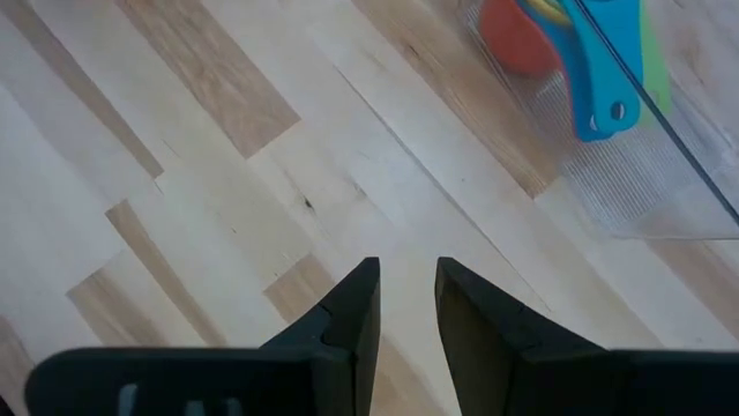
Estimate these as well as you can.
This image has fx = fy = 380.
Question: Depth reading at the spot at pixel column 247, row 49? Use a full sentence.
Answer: The range from the camera to the spot at pixel column 247, row 49 is 0.261 metres.

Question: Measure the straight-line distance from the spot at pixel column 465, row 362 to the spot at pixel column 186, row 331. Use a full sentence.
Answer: Measured in 3D, the distance from the spot at pixel column 465, row 362 to the spot at pixel column 186, row 331 is 0.198 metres.

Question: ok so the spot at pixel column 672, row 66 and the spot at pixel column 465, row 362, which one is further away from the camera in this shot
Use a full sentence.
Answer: From the camera's viewpoint, the farther of the spot at pixel column 672, row 66 and the spot at pixel column 465, row 362 is the spot at pixel column 672, row 66.

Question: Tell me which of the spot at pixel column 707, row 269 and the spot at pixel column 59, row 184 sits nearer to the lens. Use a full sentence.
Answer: Of the spot at pixel column 707, row 269 and the spot at pixel column 59, row 184, nearest the camera position is the spot at pixel column 59, row 184.

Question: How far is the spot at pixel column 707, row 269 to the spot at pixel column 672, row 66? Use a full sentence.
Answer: Measured in 3D, the distance from the spot at pixel column 707, row 269 to the spot at pixel column 672, row 66 is 0.159 metres.

